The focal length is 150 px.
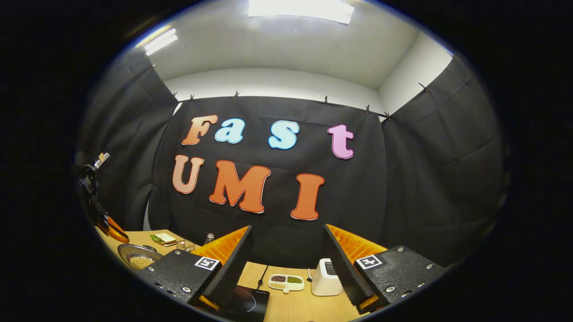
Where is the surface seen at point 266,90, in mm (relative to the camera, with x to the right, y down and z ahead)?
(-362, -1422, 2096)

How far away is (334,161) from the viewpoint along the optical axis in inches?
31.95

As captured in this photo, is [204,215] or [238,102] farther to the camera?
[238,102]

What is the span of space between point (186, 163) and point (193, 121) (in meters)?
0.40

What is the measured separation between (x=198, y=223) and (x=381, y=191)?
3.842 feet

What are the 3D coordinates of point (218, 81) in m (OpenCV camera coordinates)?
(-1.280, -1.735, 1.992)

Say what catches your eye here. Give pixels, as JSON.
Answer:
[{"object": "pot", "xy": [138, 257]}]

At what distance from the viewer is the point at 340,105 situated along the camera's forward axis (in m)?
1.04

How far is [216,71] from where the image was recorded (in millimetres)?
2034

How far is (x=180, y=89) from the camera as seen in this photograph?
186.2 centimetres

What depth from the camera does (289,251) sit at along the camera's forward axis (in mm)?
657

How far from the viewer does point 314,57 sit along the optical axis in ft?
6.30

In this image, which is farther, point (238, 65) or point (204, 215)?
point (238, 65)

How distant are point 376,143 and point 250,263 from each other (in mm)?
1194

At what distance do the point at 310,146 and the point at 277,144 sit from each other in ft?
0.64

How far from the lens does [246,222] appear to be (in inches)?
27.61

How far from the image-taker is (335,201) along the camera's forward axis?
0.74 metres

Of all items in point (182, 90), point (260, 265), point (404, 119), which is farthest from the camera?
point (182, 90)
